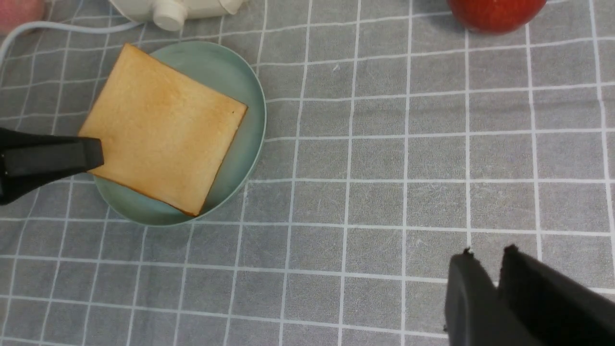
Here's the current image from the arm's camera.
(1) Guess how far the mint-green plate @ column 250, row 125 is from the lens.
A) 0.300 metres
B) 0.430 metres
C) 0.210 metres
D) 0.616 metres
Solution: B)
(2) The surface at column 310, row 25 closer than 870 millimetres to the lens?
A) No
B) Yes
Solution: B)
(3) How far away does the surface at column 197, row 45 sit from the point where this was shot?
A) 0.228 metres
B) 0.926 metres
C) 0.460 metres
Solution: C)
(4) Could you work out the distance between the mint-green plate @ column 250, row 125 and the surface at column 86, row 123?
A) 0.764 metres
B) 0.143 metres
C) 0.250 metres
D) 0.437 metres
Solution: B)
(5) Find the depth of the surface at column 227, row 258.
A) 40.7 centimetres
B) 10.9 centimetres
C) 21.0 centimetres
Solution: A)
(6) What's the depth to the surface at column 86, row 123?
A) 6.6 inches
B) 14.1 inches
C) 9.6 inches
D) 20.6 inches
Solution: B)
